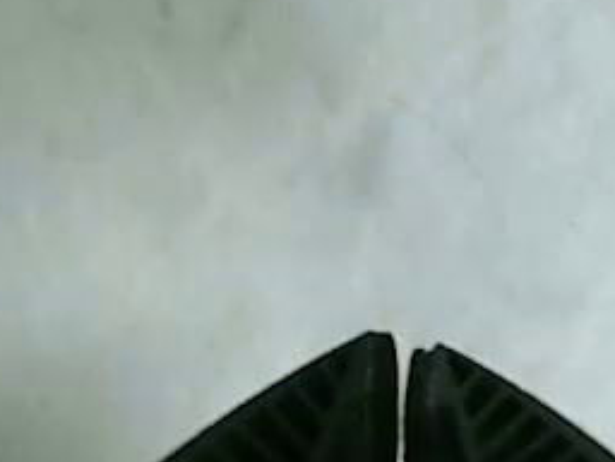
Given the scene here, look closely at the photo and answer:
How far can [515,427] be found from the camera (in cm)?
11.3

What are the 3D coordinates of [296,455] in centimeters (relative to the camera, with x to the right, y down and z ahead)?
(-0.1, 2.3, 11.4)

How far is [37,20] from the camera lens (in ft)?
0.592

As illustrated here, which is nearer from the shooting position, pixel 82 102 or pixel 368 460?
pixel 368 460

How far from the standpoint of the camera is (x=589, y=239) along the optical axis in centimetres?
17.7

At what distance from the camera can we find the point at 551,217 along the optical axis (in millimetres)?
177

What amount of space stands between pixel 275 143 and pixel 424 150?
24 millimetres

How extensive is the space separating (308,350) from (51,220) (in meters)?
0.047

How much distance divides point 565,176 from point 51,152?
8.4 cm

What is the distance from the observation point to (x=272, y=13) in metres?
0.177

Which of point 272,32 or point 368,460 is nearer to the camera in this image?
point 368,460

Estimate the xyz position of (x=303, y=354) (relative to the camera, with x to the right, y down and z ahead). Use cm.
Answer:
(-0.1, 2.1, 18.4)

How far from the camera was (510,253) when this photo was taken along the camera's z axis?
17.8 centimetres

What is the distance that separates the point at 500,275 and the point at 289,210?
0.037 meters

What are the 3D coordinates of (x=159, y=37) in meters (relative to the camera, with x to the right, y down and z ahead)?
(-0.023, -0.031, 0.179)

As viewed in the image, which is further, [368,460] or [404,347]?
[404,347]

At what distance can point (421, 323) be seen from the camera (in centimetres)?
18.1

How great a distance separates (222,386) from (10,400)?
0.114 feet

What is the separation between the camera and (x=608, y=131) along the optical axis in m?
0.174

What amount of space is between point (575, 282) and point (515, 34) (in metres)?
0.042

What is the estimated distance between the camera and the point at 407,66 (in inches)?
6.92
